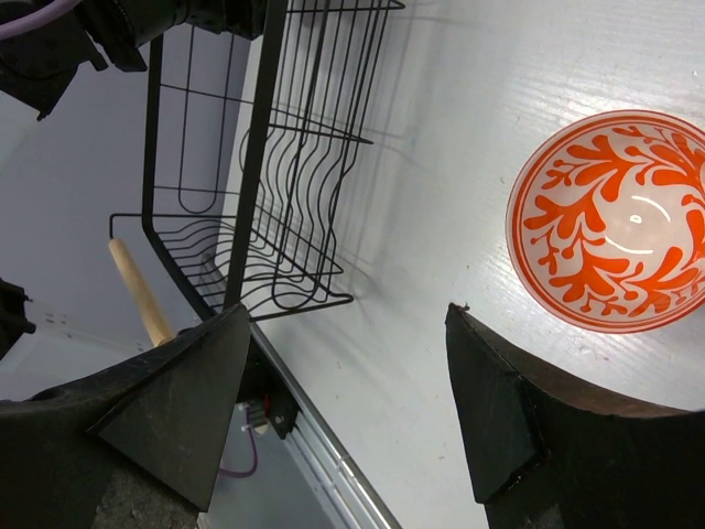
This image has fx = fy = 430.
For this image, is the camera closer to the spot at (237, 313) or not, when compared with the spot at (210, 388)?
nope
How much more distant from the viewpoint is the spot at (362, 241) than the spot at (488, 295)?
around 118 mm
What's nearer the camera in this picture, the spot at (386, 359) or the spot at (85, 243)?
the spot at (386, 359)
